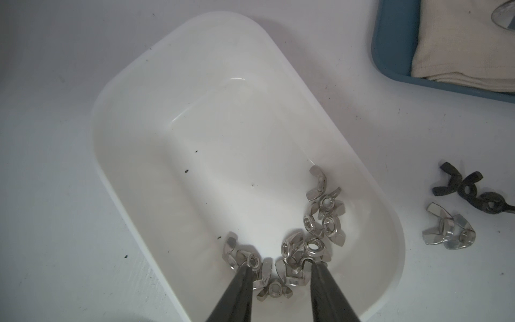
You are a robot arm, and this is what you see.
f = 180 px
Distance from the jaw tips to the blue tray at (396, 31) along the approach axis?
17.3 cm.

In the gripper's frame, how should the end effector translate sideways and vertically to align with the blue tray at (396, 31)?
13.8 cm right, 12.1 cm up.

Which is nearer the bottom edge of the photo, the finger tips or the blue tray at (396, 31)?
The finger tips.

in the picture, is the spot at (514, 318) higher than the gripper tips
No.

